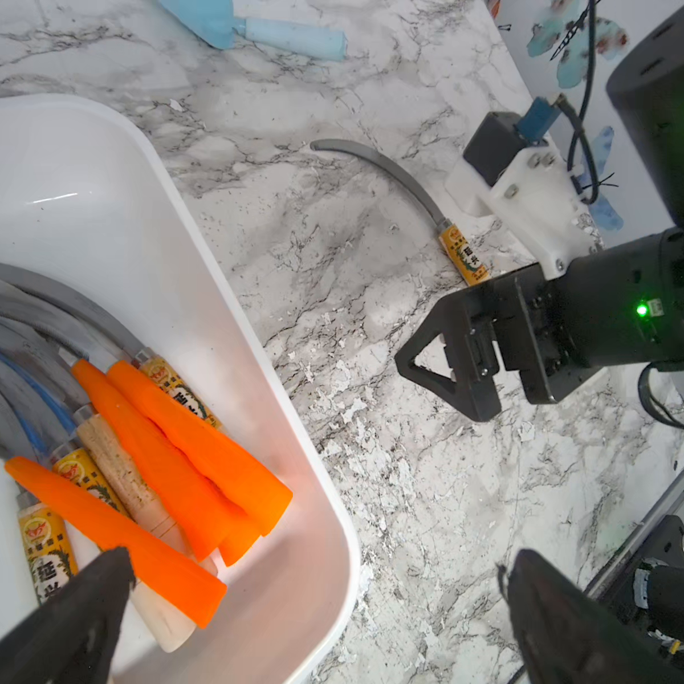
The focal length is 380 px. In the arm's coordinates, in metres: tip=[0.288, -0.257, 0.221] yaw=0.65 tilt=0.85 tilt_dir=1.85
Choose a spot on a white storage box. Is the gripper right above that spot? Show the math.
White storage box: pixel (35, 183)
Where the gripper would land: (209, 512)
Gap right in the image ≈ -0.133 m
Gap up in the image ≈ 0.204 m
Image right, in the arm's axes = (cos(yaw), sin(yaw)) = (cos(0.65), sin(0.65)) = (0.796, 0.605)
Image up, in the arm's axes = (-sin(yaw), cos(yaw)) = (-0.605, 0.796)
Move = gap right × image right + gap up × image up = -0.133 × (0.796, 0.605) + 0.204 × (-0.605, 0.796) = (-0.229, 0.082) m
Goal = tip + move = (0.288, -0.257) + (-0.229, 0.082) = (0.059, -0.175) m
Distance to move = √((-0.229)² + 0.082²) = 0.243 m
Lined up (within 0.02 m)? 0.243 ≥ 0.02, so no
